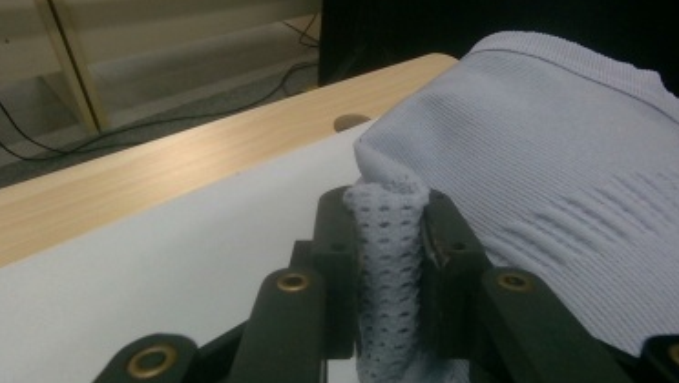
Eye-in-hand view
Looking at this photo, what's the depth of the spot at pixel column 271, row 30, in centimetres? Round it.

203

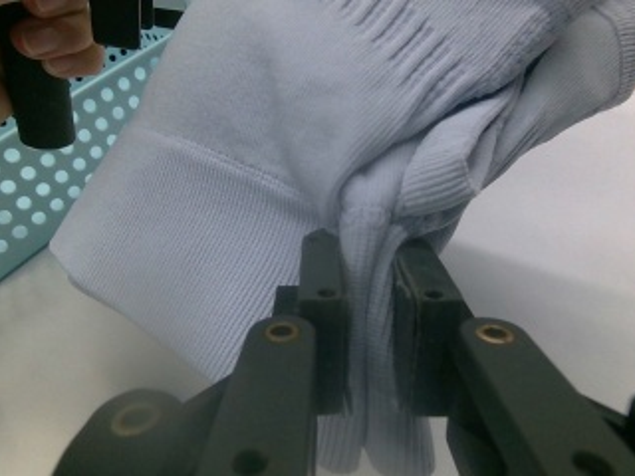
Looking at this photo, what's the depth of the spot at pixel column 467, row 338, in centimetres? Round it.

7

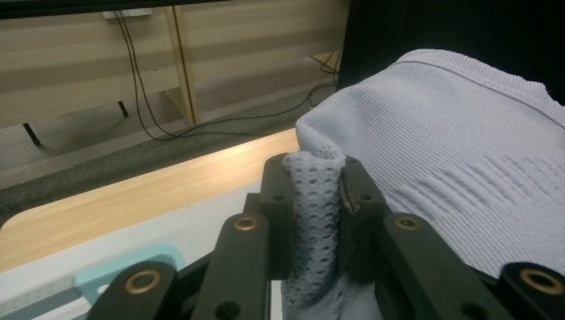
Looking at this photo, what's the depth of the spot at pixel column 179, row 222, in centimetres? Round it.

32

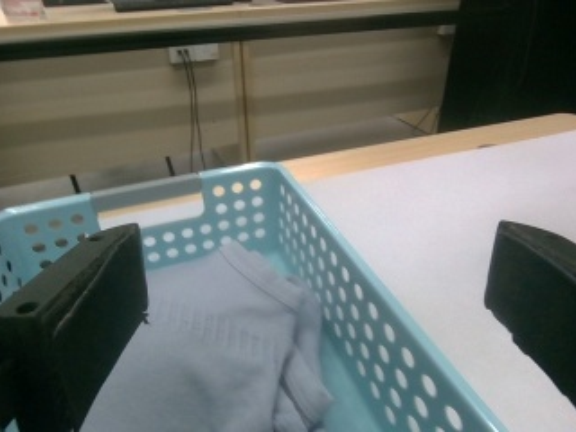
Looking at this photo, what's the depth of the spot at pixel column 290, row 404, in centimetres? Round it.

19

